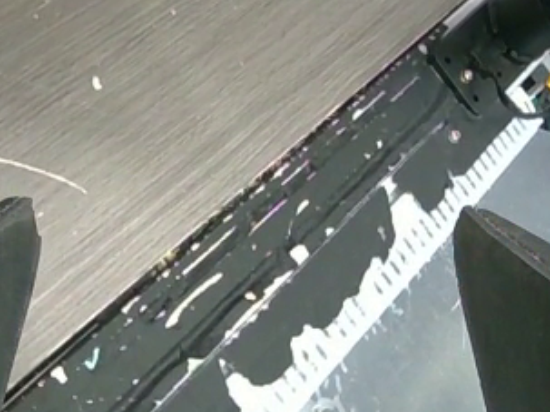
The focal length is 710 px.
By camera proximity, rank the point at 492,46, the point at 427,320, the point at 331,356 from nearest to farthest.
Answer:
1. the point at 331,356
2. the point at 427,320
3. the point at 492,46

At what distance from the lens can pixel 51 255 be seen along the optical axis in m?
0.42

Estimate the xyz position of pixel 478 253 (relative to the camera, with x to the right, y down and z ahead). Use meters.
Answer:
(0.038, 0.009, 0.137)

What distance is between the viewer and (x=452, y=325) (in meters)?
0.55

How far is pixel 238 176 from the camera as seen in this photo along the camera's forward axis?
491 millimetres

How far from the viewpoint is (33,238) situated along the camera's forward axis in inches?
5.78

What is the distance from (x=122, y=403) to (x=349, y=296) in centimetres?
17.3

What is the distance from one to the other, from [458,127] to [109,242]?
30.7cm

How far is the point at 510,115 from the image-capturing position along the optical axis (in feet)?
2.04

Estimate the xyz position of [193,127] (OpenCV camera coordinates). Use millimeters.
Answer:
(-56, -53, 480)

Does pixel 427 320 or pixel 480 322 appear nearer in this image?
pixel 480 322

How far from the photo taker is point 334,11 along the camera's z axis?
21.82 inches

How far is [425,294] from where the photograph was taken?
543mm

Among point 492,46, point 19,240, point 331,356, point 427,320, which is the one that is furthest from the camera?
point 492,46

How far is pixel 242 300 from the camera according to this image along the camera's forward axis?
1.558ft

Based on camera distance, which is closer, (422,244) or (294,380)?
(294,380)

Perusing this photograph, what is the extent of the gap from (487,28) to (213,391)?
388mm

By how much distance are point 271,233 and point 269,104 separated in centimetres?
9.3

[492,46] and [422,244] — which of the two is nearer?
[422,244]

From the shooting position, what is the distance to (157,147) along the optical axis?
18.34 inches

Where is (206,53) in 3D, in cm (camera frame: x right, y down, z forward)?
(-4.9, -10.8, 49.4)

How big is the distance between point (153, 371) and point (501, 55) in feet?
1.31

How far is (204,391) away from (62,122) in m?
0.19
